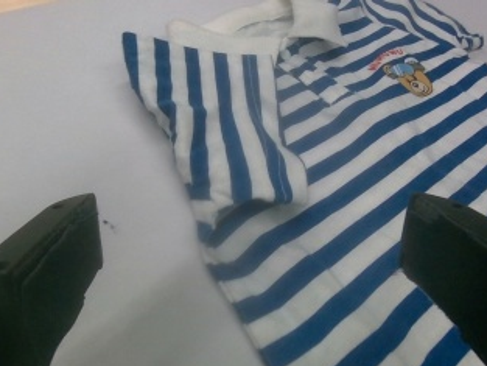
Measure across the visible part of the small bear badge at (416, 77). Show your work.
Real size ≈ 3.0 cm
Edges: (397, 64), (431, 88)
Apparent size = √((431 - 397)² + (88 - 64)²) = 42 px
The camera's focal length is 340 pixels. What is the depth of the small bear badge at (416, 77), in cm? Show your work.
Depth = focal length · real size / apparent size = 340 · 3.0 / 42 = 24.3 cm
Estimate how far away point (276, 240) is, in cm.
15.1
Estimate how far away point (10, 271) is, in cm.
5.9
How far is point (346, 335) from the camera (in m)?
0.13
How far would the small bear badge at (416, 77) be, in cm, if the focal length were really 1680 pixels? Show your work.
Depth = focal length · real size / apparent size = 1680 · 3.0 / 42 = 120.0 cm
